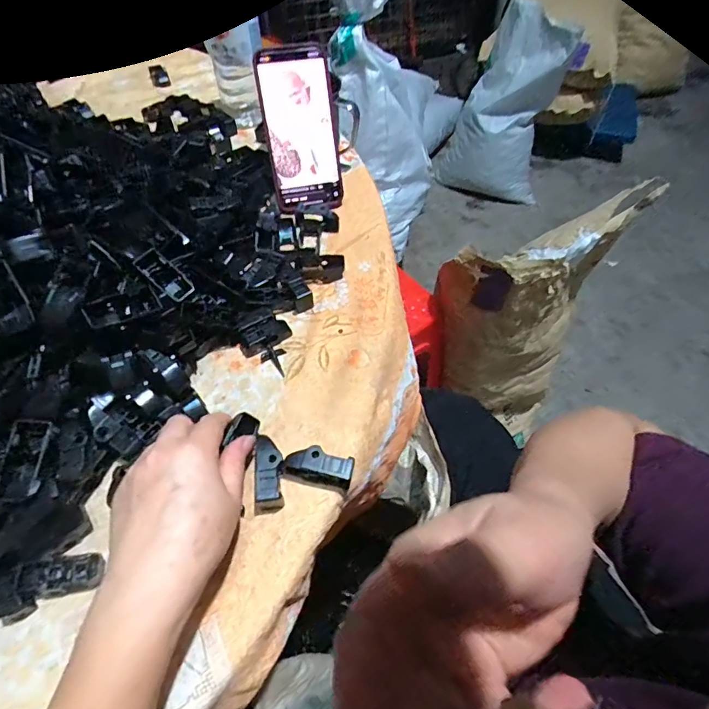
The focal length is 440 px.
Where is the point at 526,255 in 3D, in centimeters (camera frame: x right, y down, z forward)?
(32.3, -18.7, 82.2)

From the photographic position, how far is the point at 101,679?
0.680ft

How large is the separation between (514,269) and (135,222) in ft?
1.611

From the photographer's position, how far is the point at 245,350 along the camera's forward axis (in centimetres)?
38.6

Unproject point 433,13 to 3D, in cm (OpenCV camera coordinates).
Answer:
(28.5, -123.2, 153.6)

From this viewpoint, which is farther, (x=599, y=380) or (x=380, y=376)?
(x=599, y=380)

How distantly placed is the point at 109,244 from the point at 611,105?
116.9 cm

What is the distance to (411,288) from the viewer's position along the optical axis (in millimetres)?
809

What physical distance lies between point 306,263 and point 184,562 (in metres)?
0.285

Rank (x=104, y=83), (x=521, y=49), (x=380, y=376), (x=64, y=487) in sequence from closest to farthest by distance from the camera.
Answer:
(x=64, y=487) < (x=380, y=376) < (x=104, y=83) < (x=521, y=49)

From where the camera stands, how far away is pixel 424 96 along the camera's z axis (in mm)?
1094

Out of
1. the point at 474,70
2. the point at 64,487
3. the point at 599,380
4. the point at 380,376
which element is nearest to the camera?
the point at 64,487

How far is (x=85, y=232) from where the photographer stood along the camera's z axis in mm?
335

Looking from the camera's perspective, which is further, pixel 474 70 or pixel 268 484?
pixel 474 70

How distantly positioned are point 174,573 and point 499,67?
1.267 m

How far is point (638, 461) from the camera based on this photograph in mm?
308

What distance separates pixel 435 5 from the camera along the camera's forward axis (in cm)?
151.8

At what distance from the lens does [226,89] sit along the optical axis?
536mm

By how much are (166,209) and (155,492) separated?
25.6 cm

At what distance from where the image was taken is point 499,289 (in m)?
0.652

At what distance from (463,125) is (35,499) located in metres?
1.326

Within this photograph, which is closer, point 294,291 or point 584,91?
point 294,291

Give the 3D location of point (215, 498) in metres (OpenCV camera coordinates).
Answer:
(-0.081, 0.084, 0.256)
